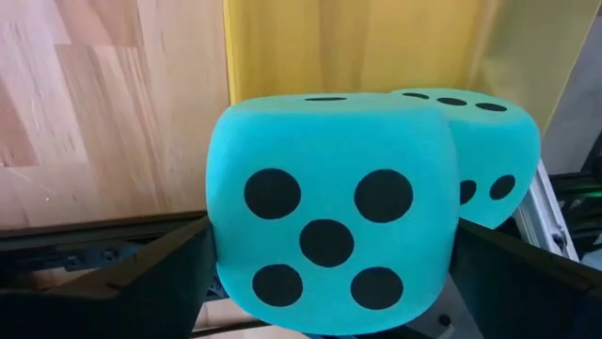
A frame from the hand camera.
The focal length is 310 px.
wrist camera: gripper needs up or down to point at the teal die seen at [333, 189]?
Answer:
Needs to go up.
